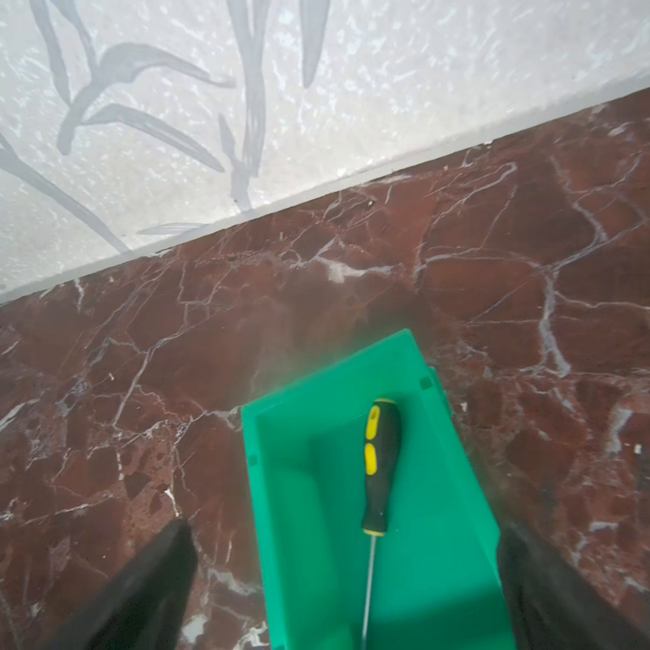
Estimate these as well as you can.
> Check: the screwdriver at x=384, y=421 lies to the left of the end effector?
no
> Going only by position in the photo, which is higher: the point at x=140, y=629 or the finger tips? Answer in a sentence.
In the photo, the finger tips appear higher than the point at x=140, y=629.
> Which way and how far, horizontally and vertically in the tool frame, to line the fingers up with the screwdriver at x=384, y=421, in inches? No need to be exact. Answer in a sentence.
To center the screwdriver at x=384, y=421 on the tool axis, the gripper moves 1in right and 3in down.
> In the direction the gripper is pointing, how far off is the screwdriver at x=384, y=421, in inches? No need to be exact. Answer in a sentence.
Projected onto the approach axis, the distance from the fingertips to the screwdriver at x=384, y=421 comes to 6in.
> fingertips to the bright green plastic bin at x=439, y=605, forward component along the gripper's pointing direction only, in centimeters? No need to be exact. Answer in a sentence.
The remaining forward travel before the fingers are even with the bright green plastic bin at x=439, y=605 is 7cm.
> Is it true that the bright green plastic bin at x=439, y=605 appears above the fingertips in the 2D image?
No.
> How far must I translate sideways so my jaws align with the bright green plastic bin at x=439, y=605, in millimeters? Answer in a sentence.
Measured left/right from the fingertips, the bright green plastic bin at x=439, y=605 sits 62mm right.
